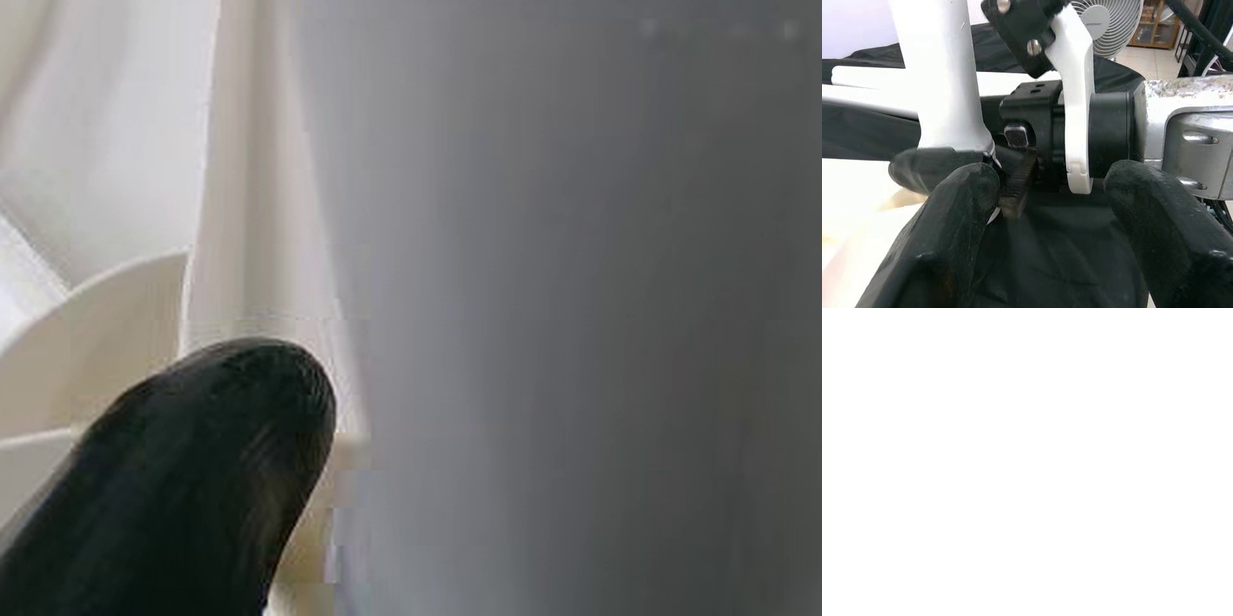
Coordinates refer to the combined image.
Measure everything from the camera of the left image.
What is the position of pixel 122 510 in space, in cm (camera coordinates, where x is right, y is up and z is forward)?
(-1.9, -1.3, 6.6)

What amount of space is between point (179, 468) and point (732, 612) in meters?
0.039

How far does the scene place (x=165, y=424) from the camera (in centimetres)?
7.4

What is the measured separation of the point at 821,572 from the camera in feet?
0.202

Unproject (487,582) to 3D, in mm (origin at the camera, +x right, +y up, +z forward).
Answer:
(5, -18, 64)

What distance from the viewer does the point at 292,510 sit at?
0.080 metres

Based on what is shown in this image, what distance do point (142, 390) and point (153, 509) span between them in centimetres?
1.5

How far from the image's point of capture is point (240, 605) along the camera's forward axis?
70mm

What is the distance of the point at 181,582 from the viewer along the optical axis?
0.065m

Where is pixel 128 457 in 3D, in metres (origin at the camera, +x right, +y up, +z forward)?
(-0.020, -0.011, 0.071)

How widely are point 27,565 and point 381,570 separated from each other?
0.025 metres

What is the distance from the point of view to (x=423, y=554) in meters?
0.070

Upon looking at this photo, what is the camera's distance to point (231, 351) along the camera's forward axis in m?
0.087

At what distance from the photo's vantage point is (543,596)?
6.1 centimetres

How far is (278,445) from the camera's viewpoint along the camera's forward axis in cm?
7.8
